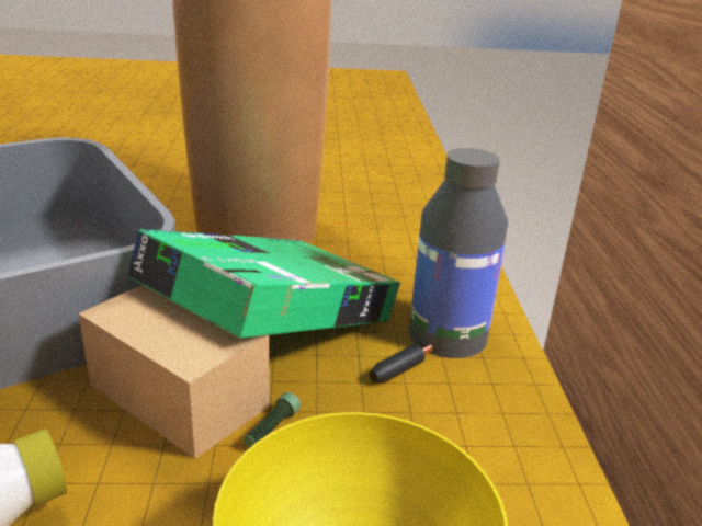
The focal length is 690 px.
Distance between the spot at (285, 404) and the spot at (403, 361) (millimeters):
77 mm
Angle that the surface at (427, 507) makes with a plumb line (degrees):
39 deg
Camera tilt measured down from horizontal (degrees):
29 deg
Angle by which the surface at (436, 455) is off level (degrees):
75 deg
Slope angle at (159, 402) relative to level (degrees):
90 deg
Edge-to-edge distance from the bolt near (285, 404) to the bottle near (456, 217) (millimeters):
96 mm
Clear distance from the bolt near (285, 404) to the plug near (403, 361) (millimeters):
48 mm
